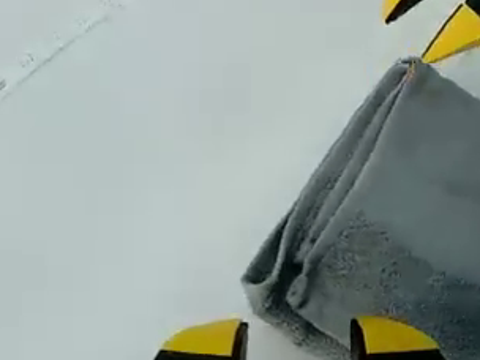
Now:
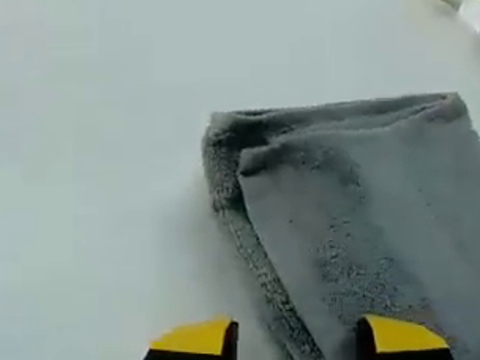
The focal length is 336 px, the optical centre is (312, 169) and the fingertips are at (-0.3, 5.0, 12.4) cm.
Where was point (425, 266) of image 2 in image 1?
[461, 250]
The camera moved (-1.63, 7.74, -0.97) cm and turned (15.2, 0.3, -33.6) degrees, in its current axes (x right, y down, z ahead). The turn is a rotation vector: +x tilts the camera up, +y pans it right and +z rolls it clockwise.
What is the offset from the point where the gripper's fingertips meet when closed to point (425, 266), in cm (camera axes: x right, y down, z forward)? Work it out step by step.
In image 1: (461, 250)
Lens distortion: too large to triangulate
Depth ≈ 14.6 cm
Right of the camera ≈ 5.3 cm
Down from the camera ≈ 4.5 cm
Offset = (right, down, depth) - fingertips = (5.3, 4.5, 14.6) - (-0.3, 5.0, 12.4) = (5.6, -0.5, 2.2) cm
If I closed now, would that point be between the fingertips? no
